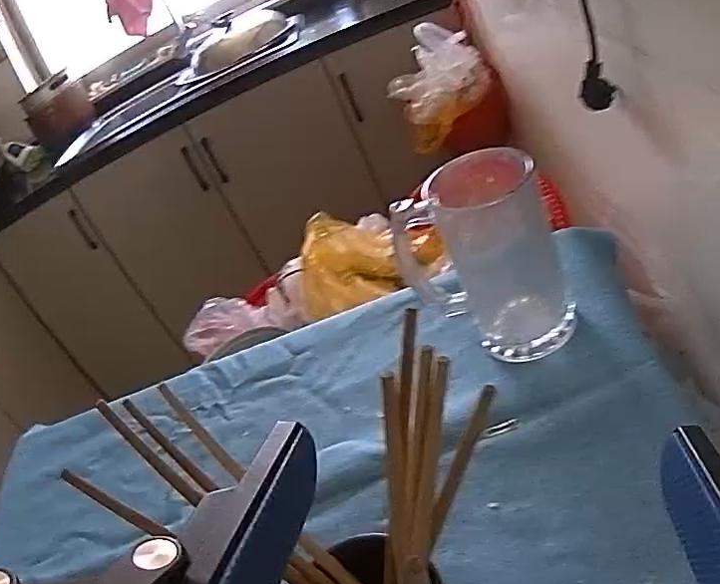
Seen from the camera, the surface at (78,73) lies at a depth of 1.899 metres.
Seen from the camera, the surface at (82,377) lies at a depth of 1.813 metres.
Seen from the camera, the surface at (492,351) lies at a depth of 0.492 metres.
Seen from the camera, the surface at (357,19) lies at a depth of 1.330 metres.
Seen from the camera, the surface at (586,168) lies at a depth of 0.822 metres.
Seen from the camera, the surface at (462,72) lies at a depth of 1.129 metres.
